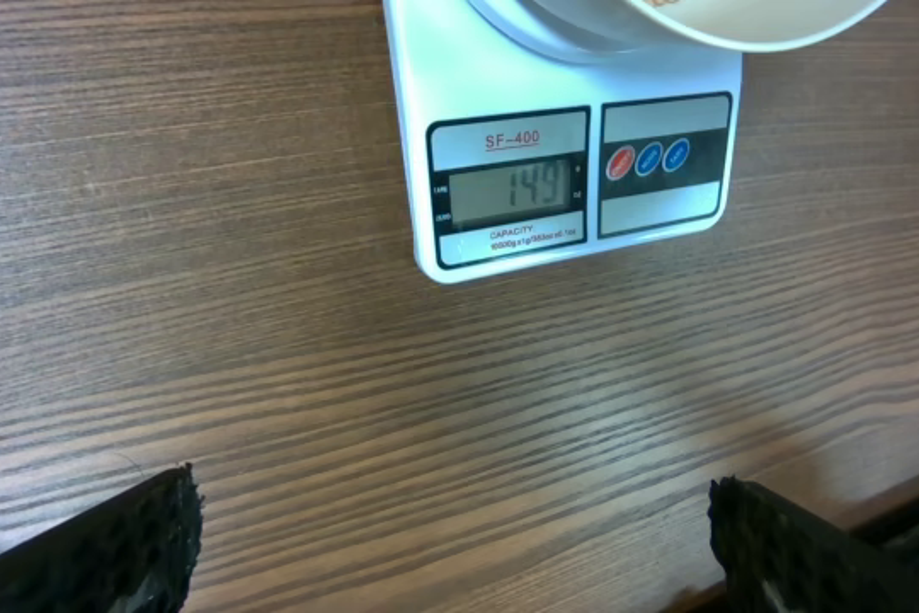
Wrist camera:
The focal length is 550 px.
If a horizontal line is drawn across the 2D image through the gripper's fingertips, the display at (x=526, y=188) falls above it.
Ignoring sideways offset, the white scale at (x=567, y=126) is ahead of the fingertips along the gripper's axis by 151 millimeters.
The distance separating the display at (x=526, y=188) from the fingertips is 147 millimeters.
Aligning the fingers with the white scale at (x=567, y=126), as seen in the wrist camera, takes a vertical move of 41 millimeters up.
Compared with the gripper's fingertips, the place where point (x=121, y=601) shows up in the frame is lower.
